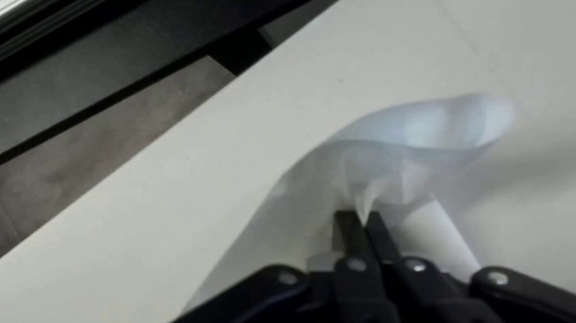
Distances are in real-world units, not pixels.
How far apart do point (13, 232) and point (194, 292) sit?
1200mm

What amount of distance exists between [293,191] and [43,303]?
4.80 inches

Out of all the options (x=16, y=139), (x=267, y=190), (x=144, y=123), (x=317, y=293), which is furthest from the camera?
(x=144, y=123)

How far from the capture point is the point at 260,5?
0.301 metres

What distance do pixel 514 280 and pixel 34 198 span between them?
4.169 ft

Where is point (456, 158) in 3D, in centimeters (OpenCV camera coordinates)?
(5.7, -0.1, 17.3)

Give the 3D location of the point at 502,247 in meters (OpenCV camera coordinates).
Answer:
(0.073, 0.030, 0.172)

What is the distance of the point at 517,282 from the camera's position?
0.119 metres

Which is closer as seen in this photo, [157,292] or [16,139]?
[157,292]

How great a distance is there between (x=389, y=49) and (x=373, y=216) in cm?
6.3

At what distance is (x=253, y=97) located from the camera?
0.193 metres

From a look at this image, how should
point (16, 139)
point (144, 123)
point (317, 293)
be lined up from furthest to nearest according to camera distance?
point (144, 123), point (16, 139), point (317, 293)

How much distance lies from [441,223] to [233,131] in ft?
0.273

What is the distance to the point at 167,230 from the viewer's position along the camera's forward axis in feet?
0.644

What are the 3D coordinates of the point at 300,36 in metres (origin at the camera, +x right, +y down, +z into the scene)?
(0.005, -0.047, 0.190)

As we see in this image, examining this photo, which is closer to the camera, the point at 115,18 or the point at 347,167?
the point at 347,167

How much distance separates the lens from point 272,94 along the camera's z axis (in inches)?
7.53

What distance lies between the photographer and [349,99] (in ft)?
0.607

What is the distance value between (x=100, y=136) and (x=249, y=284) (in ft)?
3.762

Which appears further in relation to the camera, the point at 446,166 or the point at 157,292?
the point at 157,292

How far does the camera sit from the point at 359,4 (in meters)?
0.186

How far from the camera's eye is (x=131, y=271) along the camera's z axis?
0.198 metres

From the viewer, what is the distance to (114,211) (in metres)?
0.202
